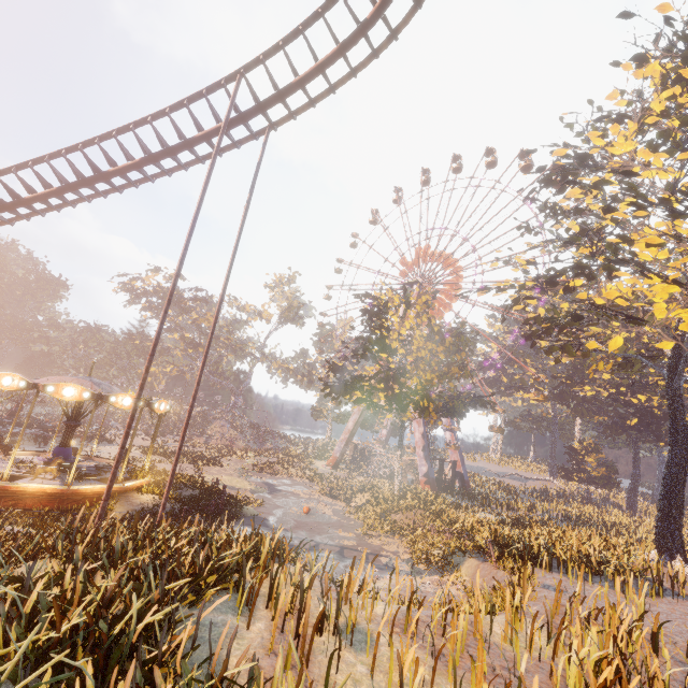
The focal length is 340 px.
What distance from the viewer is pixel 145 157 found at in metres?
14.5

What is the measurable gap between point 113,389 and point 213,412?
4896 centimetres

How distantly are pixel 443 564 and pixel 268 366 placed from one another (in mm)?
67923

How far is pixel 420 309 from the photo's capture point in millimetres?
31656

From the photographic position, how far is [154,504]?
48.1ft

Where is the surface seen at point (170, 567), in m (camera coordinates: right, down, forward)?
(-3.80, 4.88, 7.52)

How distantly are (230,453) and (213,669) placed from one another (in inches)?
1549

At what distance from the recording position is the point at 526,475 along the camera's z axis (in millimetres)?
64625

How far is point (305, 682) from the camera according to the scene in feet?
18.3

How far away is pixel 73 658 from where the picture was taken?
4395 millimetres

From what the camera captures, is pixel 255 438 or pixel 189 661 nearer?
pixel 189 661

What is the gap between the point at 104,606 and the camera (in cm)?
560

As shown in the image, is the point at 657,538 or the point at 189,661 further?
the point at 657,538

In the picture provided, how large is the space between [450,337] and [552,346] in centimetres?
890

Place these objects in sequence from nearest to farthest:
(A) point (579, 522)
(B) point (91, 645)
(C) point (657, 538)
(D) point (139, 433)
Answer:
(B) point (91, 645) → (C) point (657, 538) → (A) point (579, 522) → (D) point (139, 433)

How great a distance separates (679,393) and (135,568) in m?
27.6

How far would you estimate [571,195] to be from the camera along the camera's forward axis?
85.1 ft

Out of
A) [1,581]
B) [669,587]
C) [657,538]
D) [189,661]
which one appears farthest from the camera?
[657,538]

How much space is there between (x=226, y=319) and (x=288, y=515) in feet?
167

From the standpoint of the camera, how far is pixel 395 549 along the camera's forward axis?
61.1 ft

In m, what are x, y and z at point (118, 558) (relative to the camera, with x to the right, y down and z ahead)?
(-5.06, 4.82, 7.73)

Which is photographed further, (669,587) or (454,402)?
(454,402)

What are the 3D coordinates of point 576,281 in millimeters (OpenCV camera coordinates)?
(14144, -3822, 20906)
